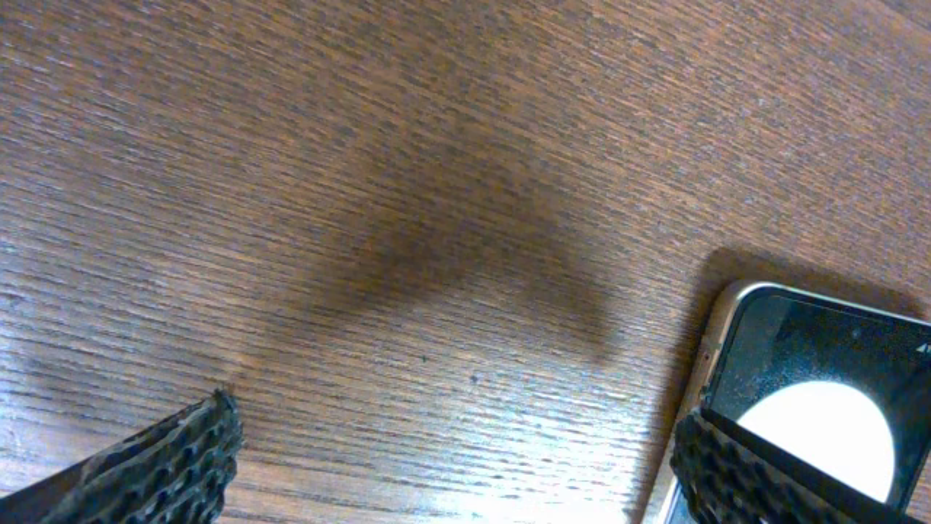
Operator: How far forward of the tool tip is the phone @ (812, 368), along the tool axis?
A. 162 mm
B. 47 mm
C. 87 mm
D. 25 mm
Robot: D.
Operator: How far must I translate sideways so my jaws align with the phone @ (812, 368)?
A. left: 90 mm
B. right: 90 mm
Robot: B.
